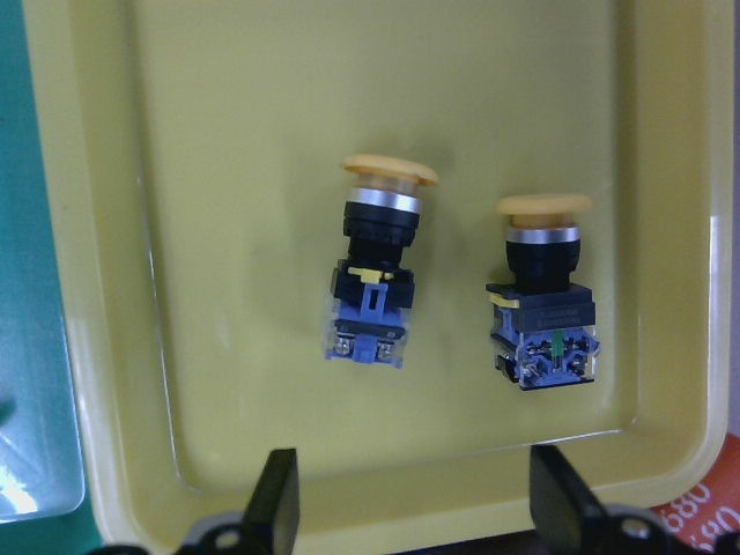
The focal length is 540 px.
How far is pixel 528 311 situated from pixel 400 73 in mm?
111

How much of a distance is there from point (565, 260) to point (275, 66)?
0.140 meters

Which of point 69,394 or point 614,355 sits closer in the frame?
point 69,394

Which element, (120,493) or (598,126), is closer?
(120,493)

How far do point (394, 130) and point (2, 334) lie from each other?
0.176 m

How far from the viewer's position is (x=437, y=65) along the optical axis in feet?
0.742

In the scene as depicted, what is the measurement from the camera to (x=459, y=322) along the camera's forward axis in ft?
0.789

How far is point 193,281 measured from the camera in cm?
21.9

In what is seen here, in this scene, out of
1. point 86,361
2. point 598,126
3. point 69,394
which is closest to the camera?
point 86,361

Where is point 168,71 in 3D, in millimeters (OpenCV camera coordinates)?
(-79, -80, 208)

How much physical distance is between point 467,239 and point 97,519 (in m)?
0.181

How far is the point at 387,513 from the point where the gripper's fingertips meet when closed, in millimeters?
71

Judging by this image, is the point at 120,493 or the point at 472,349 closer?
the point at 120,493

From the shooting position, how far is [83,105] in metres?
0.180

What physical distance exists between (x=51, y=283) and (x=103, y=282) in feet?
0.130

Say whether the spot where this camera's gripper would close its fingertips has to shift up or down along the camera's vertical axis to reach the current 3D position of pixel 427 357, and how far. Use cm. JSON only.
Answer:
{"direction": "up", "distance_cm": 2.2}

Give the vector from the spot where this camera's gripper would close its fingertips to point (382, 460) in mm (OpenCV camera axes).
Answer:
(-7, 25, 83)

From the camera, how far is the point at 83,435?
191mm

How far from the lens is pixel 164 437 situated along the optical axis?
21.8 cm

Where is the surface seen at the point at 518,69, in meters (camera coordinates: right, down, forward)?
(0.063, -0.090, 0.232)

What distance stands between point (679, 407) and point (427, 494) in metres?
0.122

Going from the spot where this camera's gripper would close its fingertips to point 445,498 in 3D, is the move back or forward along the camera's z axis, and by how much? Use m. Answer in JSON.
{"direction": "forward", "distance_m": 0.066}

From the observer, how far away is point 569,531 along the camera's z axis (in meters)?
0.131

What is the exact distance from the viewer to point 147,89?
0.680 feet

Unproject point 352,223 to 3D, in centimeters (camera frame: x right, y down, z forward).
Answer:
(-0.8, -2.0, 20.4)

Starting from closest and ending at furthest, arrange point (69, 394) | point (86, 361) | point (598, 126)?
point (86, 361) < point (69, 394) < point (598, 126)

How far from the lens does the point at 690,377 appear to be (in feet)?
0.782
